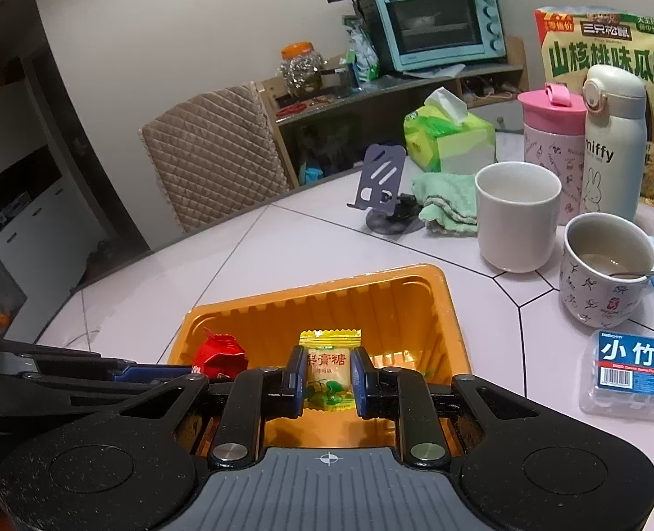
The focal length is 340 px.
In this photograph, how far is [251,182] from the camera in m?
1.113

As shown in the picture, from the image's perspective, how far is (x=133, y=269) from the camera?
21.51 inches

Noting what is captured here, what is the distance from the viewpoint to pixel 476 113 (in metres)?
0.967

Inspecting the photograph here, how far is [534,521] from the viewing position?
0.106ft

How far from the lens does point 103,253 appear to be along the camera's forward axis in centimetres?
257.1

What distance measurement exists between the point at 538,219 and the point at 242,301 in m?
0.256

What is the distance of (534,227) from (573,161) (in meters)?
0.113

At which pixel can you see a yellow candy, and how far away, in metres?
(329,370), 0.137 metres

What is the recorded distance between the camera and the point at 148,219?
1.370m

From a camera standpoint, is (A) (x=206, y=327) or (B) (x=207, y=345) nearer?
(B) (x=207, y=345)

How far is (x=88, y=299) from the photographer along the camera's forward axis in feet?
1.719

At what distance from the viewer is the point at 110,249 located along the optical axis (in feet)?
8.672

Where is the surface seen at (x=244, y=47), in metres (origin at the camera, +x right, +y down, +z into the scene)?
(-0.309, -0.815, 1.042)

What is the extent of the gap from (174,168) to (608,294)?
1.178 meters

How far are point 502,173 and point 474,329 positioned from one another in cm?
15.5

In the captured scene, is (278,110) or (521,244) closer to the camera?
(521,244)

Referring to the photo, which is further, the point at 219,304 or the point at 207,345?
the point at 219,304

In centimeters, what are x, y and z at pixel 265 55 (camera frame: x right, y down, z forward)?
(-22.9, -79.0, 107.1)
